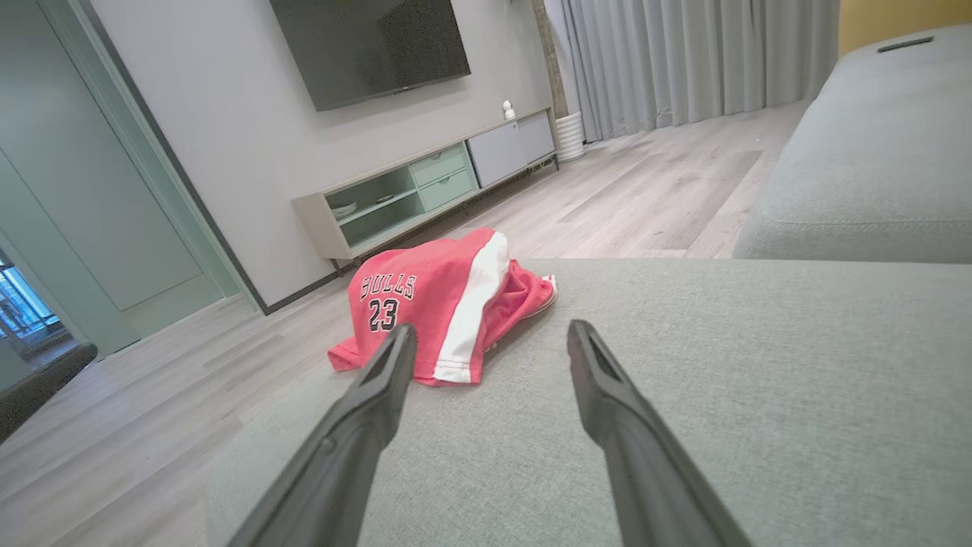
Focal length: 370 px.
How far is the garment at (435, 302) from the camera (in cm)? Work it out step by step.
True size ≈ 17.7 cm
Endpoints: (349, 288), (524, 317)
Size in pixels = √((524 - 349)² + (317 - 288)²) = 177 px
Distance from the camera = focal length · true size / size in pixels = 370 · 17.7 / 177 = 37.0 cm
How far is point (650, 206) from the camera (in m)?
1.68
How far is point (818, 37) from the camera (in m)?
2.50
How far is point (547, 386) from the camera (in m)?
0.28
